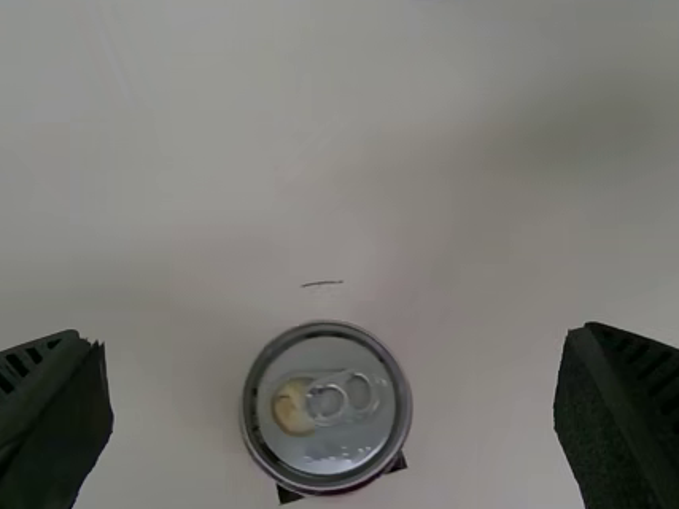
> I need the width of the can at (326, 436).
About 94 mm
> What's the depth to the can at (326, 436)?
About 336 mm
